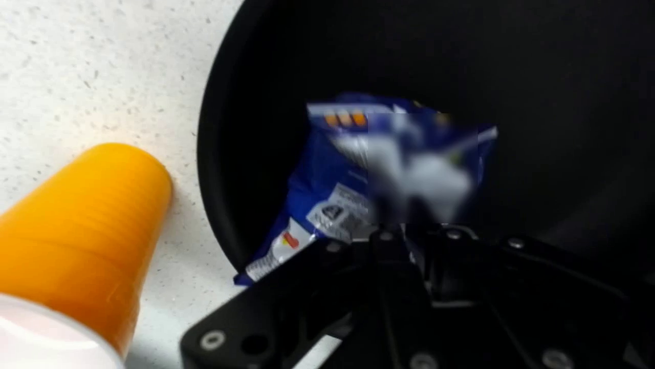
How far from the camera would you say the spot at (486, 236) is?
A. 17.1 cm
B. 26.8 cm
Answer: B
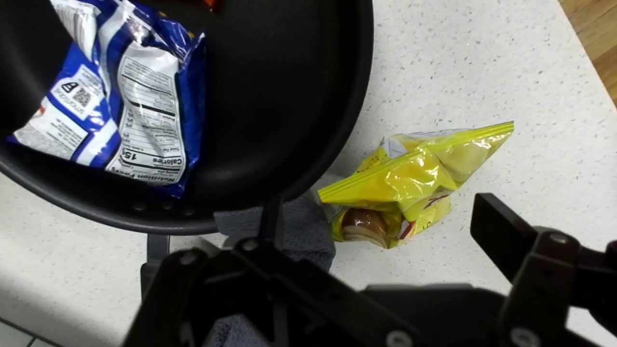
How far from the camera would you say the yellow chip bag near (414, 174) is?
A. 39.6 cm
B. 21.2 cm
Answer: B
